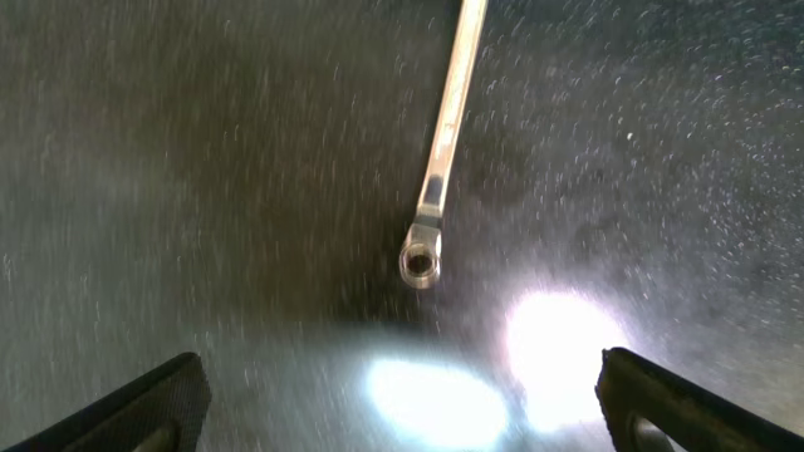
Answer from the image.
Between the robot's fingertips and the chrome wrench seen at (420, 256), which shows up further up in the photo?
the chrome wrench seen at (420, 256)
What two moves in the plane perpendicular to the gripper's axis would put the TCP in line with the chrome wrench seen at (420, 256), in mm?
right 6 millimetres / down 26 millimetres
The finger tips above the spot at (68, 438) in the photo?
yes
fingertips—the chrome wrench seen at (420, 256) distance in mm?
103 millimetres
